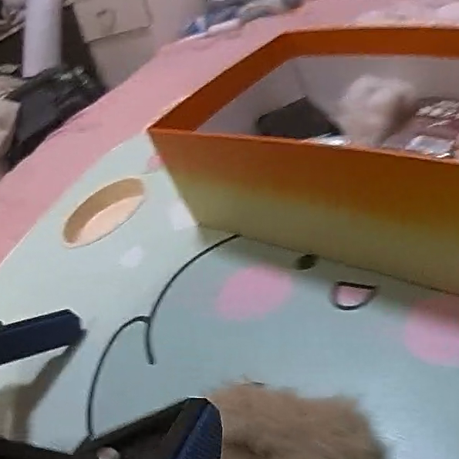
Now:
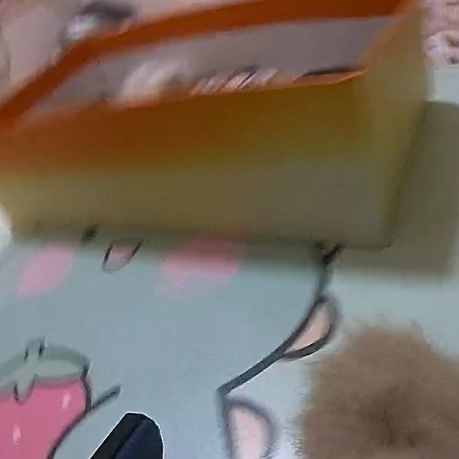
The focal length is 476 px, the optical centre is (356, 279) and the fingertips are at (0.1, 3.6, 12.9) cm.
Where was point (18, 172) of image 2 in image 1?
[218, 180]
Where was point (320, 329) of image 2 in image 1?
out of view
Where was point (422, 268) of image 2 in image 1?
out of view
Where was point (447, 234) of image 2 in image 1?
out of view
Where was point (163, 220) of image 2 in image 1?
[399, 269]
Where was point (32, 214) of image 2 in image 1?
[229, 225]
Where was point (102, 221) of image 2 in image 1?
[322, 252]
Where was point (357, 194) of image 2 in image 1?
out of view
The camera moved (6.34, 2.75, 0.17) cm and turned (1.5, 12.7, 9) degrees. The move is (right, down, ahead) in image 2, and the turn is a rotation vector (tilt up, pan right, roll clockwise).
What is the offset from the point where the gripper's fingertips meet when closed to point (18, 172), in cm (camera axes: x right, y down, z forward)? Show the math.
Match in image 1: (218, 180)
Lens distortion: too large to triangulate
Depth by eye: about 19.9 cm
Right of the camera: about -17.7 cm
Down from the camera: about -5.6 cm
Offset = (right, down, depth) - fingertips = (-17.7, -5.6, 19.9) - (0.1, 3.6, 12.9) = (-17.8, -9.2, 7.0) cm
Between the fingers? no
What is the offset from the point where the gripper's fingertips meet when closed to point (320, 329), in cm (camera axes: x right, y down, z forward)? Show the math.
Match in image 1: out of view, so can't triangulate
Depth by eye: about 15.6 cm
Right of the camera = (x - centre x) * depth / focal length = (320 - 356) * 15.6 / 476 = -1.2 cm
Down from the camera = (y - centre y) * depth / focal length = (329 - 279) * 15.6 / 476 = 1.6 cm
Offset = (right, down, depth) - fingertips = (-1.2, 1.6, 15.6) - (0.1, 3.6, 12.9) = (-1.3, -2.0, 2.7) cm
Between the fingers? no
